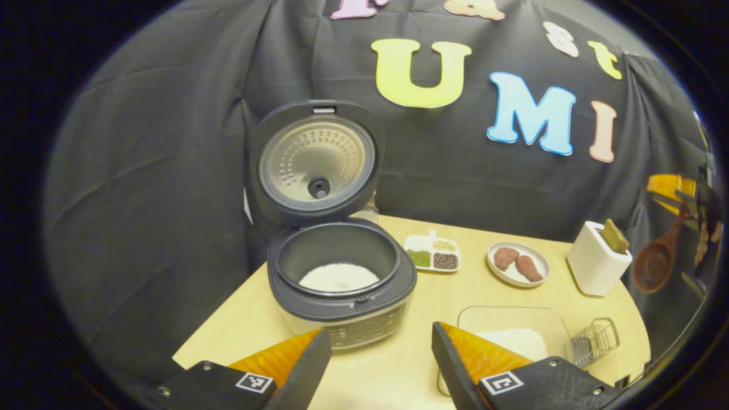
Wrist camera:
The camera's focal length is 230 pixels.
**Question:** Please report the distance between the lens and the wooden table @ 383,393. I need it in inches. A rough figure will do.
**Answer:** approx. 10 inches

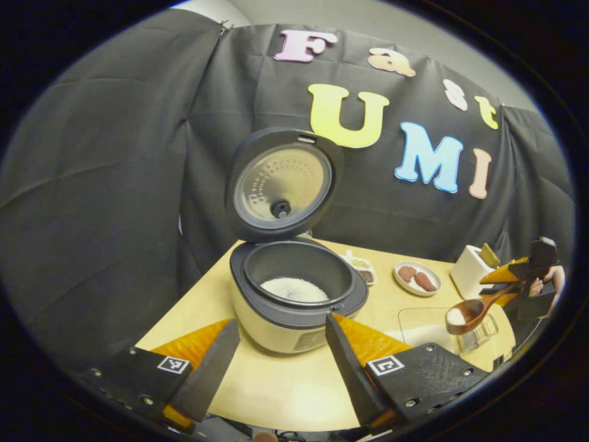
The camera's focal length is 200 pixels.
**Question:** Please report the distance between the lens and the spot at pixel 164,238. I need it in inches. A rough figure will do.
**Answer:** approx. 30 inches

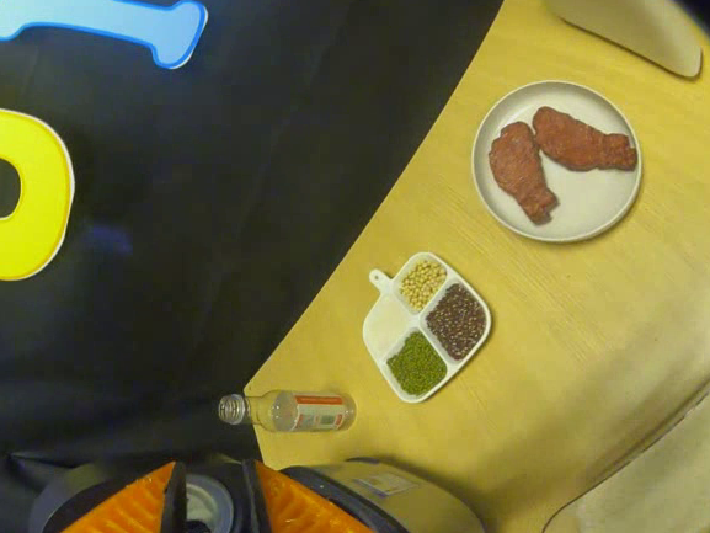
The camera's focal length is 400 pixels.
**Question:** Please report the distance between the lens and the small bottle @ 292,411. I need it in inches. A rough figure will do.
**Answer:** approx. 18 inches

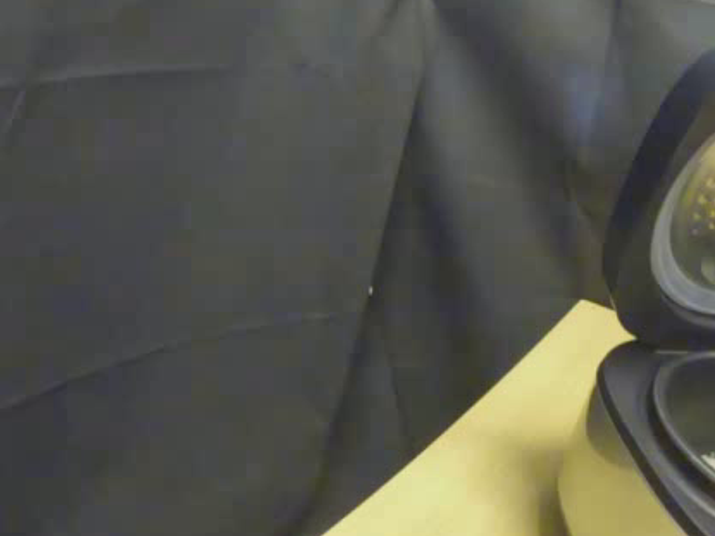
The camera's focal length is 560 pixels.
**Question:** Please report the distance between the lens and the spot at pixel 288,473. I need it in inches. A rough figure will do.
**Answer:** approx. 37 inches

